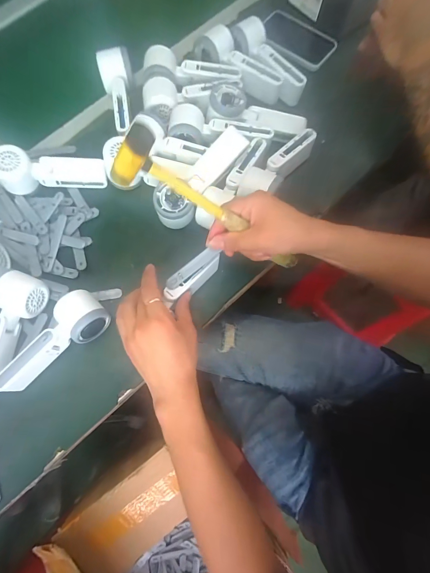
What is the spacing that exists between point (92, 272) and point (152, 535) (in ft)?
1.75

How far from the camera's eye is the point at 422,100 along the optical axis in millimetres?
500

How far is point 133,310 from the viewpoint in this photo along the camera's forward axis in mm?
332

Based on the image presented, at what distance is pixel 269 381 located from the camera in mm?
493

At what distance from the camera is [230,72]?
21.48 inches

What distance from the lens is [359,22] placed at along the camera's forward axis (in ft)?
2.00

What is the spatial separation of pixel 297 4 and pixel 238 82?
10.43 inches

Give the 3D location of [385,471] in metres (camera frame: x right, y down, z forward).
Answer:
(0.293, 0.326, 0.467)

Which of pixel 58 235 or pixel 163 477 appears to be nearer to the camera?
pixel 58 235

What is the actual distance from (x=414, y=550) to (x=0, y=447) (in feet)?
1.94

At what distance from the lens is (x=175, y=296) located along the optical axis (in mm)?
383

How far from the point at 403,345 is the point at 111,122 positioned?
3.459ft

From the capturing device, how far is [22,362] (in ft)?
1.11

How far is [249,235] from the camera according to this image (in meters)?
0.36

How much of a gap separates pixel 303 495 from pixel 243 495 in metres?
0.20

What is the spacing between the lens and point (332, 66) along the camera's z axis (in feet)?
1.96

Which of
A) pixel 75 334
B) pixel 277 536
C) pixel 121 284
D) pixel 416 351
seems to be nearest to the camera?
pixel 75 334

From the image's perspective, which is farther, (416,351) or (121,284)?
(416,351)

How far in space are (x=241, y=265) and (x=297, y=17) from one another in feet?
1.76

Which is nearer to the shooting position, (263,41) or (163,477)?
(163,477)

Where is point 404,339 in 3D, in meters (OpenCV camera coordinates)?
(0.633, 0.197, 0.987)

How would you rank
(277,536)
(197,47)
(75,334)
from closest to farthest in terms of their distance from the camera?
(75,334), (197,47), (277,536)

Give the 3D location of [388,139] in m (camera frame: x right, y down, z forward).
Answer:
(0.290, -0.236, 0.550)
